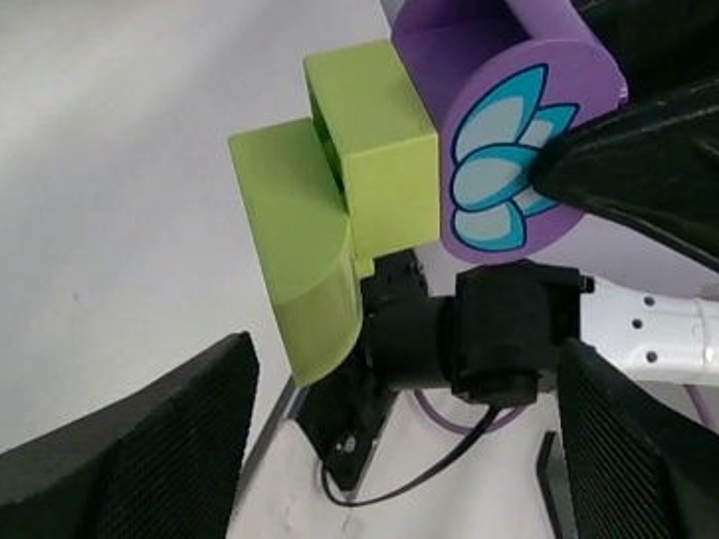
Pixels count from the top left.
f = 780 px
Determine whether the yellow-green lego at (377, 129) is within 2.2cm of the end-effector fingertips. True or false?
false
